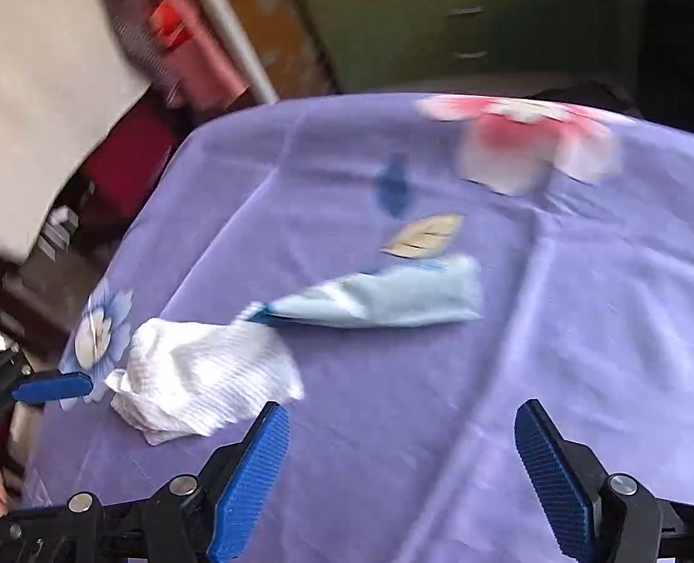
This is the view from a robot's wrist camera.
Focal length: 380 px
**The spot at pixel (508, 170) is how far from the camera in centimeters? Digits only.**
23.1

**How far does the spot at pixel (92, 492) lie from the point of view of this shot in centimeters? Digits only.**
22.4

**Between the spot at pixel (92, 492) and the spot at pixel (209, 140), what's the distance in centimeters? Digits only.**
37.0

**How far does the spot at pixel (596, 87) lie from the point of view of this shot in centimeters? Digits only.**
129.0

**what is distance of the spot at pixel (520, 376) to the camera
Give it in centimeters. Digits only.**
16.7

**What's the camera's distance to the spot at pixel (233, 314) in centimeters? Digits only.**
25.9

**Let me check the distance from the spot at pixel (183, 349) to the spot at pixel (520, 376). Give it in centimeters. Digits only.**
19.2

